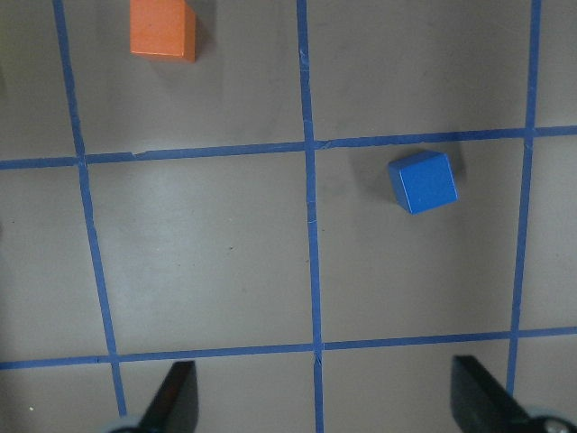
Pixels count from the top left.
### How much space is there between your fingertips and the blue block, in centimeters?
29.1

